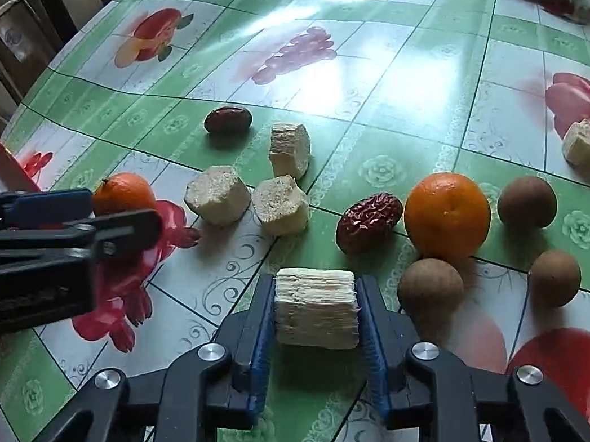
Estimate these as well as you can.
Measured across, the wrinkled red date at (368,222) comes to 1.9 centimetres.
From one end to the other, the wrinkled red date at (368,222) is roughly 3.0 centimetres.
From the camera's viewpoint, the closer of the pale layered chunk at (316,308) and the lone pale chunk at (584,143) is the pale layered chunk.
